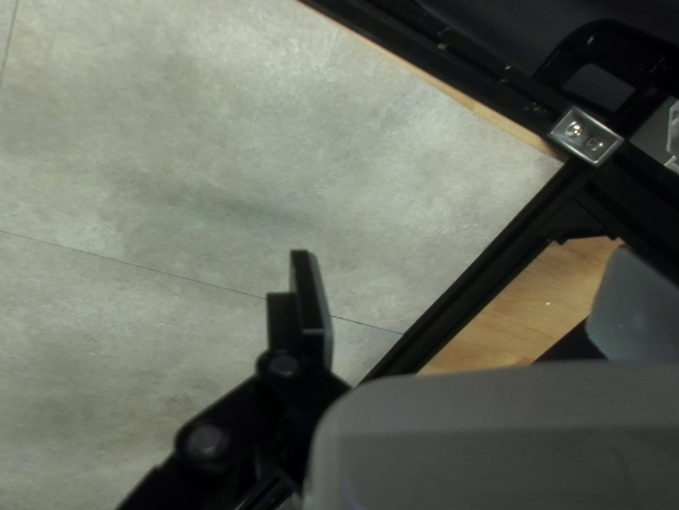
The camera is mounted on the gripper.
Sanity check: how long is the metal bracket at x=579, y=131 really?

1.3 inches

